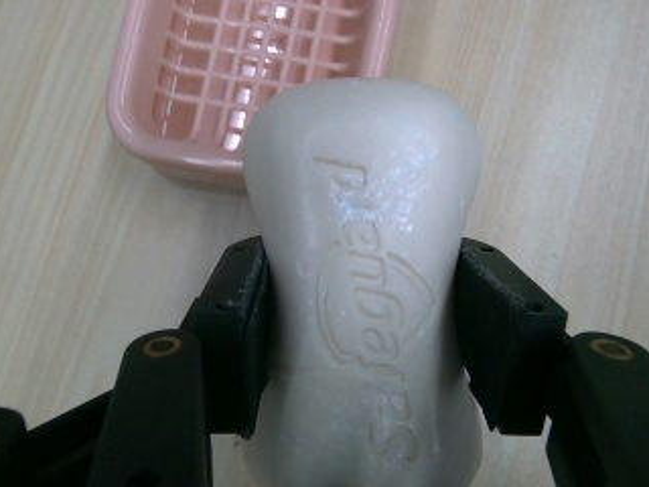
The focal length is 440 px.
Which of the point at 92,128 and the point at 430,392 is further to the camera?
the point at 92,128

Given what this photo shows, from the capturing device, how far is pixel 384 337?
0.073m

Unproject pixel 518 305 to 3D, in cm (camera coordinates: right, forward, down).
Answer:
(3.0, 6.8, 1.0)

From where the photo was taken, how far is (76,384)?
0.163m

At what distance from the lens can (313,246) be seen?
0.243 feet

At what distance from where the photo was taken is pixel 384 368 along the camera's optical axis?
0.073 meters

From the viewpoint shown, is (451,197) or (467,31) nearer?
(451,197)

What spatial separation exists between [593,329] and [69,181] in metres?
0.202

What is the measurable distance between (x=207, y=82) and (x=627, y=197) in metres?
0.155

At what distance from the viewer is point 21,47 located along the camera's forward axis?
0.175 metres

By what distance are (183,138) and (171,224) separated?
0.033 m

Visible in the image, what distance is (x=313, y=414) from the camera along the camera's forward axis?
7.3 centimetres

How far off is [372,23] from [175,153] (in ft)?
0.238

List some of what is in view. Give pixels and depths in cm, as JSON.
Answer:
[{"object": "pink dish", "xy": [195, 92], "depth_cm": 15.3}]

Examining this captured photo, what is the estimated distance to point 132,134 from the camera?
0.135 m

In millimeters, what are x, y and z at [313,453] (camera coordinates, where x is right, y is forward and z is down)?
(-2, 73, 35)

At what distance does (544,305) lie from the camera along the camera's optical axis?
0.225 ft
